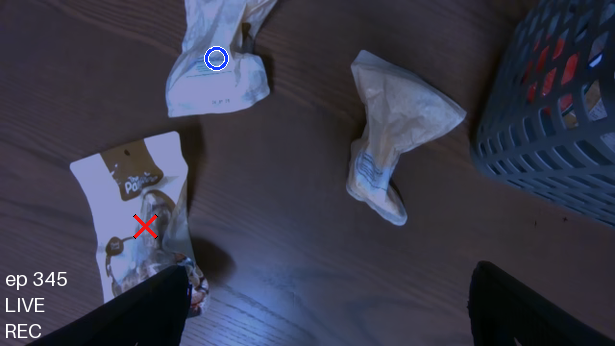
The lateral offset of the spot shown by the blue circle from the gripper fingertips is 10.6 cm left.
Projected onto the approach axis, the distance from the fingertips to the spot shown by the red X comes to 21.5 cm.
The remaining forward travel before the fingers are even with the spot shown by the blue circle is 30.6 cm.
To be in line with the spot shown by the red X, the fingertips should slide 18.4 cm left.
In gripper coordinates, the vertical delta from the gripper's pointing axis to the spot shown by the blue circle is 3.4 cm up.
